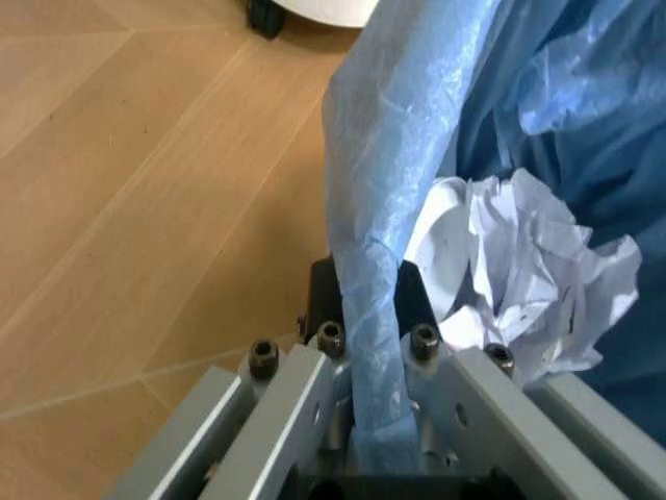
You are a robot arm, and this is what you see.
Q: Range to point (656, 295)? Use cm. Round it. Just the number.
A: 17
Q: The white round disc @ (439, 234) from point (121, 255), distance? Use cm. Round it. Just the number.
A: 38
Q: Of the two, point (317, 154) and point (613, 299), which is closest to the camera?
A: point (613, 299)
